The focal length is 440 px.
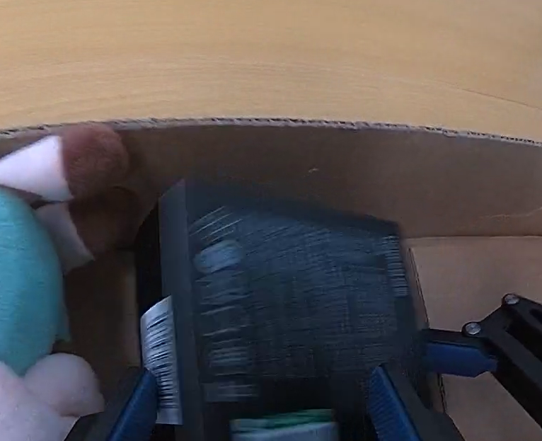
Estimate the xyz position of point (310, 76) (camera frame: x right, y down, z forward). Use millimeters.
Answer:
(28, -102, 294)

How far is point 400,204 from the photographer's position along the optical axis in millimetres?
210

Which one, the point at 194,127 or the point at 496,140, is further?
the point at 496,140

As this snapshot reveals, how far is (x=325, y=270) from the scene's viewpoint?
5.37 inches

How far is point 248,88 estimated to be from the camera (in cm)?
27.4

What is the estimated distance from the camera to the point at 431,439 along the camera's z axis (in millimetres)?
77

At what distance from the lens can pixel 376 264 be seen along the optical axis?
15.2cm

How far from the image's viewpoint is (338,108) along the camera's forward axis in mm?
285

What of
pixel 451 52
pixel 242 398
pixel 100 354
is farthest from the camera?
pixel 451 52

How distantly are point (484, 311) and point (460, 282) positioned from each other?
23mm

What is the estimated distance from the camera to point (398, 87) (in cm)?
31.4

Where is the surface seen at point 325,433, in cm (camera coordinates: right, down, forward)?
(1.6, 5.9, 11.1)

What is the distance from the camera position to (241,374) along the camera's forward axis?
0.107m

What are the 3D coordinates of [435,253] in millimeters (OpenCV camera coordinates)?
(94, 18, 237)

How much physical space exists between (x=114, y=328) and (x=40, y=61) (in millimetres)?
191

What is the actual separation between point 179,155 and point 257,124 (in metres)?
0.030

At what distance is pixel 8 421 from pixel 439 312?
0.679 feet

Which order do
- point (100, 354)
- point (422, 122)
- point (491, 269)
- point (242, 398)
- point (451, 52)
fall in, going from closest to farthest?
1. point (242, 398)
2. point (100, 354)
3. point (491, 269)
4. point (422, 122)
5. point (451, 52)

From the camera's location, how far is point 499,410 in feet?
0.657

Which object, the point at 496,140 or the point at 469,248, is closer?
the point at 496,140

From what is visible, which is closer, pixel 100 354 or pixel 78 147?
pixel 78 147

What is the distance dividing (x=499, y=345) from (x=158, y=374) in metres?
0.124

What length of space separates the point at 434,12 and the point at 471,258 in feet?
0.942
